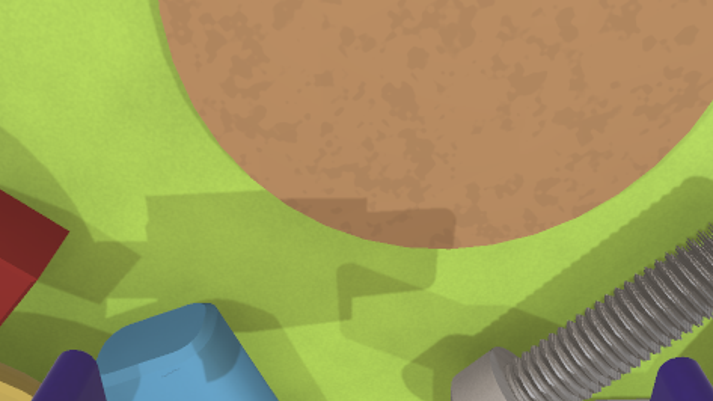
Operator: I'd like to know which is nearer the camera: pixel (20,383) or the coaster at (455,55).
Robot: coaster at (455,55)
Operator: What's the range from the camera to the charger at (192,386)? [inches] Just the number.
Robot: 5.5
Operator: Estimate the true distance between pixel (217,285) and pixel (213,324). [inches] Just the number.
Robot: 0.4
Operator: How far off is pixel (20,383) from the charger at (192,386)? [inches] Just the number.
Robot: 1.4
